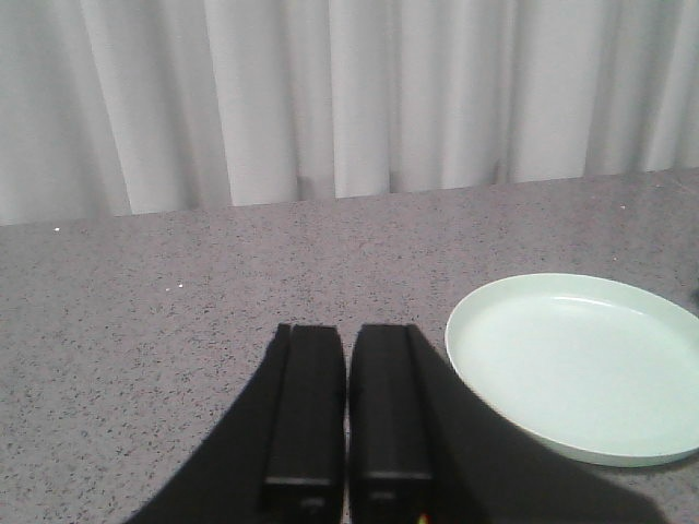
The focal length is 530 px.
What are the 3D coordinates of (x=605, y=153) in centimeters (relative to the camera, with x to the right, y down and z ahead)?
(33.7, -11.2, 71.4)

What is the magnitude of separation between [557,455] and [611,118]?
72.3cm

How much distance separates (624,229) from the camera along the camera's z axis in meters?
0.554

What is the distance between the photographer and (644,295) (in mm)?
413

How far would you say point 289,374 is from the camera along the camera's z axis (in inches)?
3.75

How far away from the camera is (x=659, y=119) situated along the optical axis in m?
0.670

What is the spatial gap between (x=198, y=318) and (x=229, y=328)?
34 mm

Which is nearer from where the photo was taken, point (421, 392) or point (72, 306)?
point (421, 392)

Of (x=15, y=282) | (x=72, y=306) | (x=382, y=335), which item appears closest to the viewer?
(x=382, y=335)

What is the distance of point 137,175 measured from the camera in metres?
0.643

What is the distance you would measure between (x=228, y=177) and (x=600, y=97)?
1.556 feet

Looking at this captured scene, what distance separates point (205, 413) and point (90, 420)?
0.252 ft

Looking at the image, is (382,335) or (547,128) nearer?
(382,335)

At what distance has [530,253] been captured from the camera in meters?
0.521

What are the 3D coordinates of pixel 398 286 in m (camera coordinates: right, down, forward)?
(0.043, 0.044, 0.482)

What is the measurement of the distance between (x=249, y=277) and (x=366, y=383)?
1.402ft

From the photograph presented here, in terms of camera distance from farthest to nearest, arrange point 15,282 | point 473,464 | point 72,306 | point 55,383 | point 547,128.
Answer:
point 547,128 > point 15,282 > point 72,306 > point 55,383 > point 473,464

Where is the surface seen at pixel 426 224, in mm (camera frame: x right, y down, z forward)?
(84, -15, 590)

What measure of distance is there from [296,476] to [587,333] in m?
0.383

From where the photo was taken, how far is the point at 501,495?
6.2 centimetres

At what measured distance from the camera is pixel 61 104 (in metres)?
0.626

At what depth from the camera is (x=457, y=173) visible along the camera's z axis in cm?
67.6

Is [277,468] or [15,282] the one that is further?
[15,282]
